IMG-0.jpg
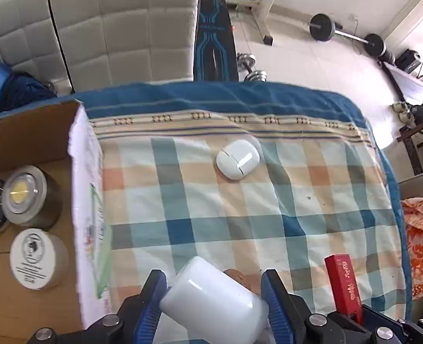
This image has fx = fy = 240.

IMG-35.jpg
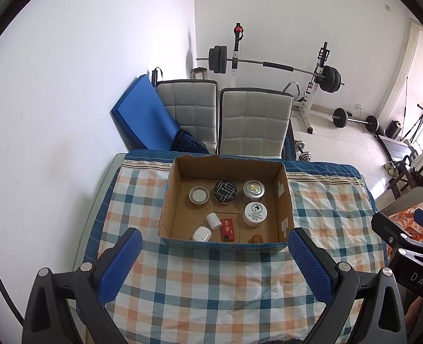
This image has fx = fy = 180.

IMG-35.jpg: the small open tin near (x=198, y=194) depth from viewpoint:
21.7 in
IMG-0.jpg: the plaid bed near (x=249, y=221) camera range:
11.4 in
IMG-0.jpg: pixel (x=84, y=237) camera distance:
6.6 in
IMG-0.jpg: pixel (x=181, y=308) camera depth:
3.3 in
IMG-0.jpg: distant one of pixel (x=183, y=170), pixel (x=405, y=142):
pixel (x=405, y=142)
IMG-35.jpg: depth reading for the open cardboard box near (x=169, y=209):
19.0 in
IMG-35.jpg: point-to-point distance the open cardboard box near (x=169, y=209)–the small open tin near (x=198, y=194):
4.3 in
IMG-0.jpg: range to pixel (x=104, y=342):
2.2 in
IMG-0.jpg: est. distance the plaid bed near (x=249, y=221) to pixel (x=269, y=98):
7.6 in
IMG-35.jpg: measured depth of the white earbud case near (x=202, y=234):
18.7 in
